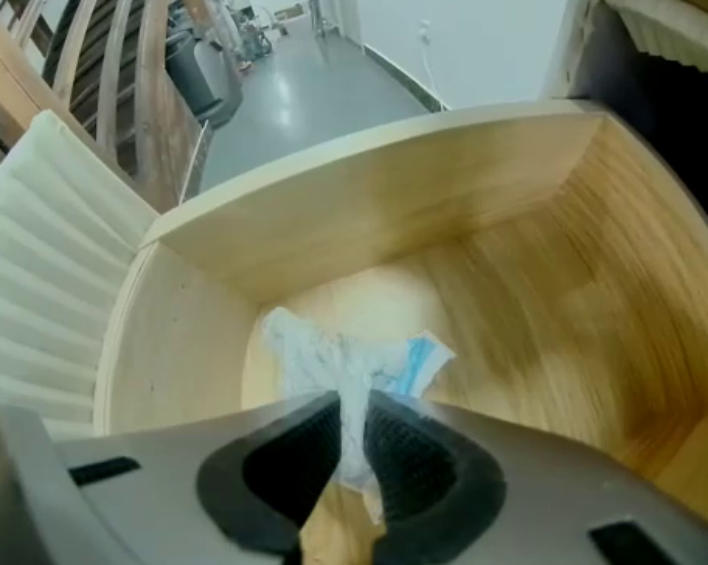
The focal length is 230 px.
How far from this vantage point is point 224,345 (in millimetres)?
143

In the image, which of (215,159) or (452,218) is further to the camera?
(215,159)

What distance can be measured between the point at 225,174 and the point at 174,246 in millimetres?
1333

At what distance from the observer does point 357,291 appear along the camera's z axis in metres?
0.17

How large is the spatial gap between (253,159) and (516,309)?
1401mm

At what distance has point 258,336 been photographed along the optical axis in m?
0.17

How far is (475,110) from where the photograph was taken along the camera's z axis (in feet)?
0.29

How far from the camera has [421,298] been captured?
163 millimetres

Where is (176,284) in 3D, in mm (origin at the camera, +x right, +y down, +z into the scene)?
(-91, 1, 104)

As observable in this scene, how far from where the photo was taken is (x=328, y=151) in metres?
0.09

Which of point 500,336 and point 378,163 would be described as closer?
point 378,163

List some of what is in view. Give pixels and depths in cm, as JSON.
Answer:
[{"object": "open wooden drawer", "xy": [558, 275], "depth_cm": 14.8}]

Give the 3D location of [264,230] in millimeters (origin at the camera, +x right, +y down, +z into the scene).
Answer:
(-44, -26, 111)

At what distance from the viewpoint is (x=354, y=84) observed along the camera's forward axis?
1376mm

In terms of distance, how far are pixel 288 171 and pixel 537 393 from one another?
193mm

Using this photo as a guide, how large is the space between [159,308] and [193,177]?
1.31 meters

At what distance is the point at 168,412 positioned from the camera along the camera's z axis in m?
0.09

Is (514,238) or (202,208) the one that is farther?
(514,238)
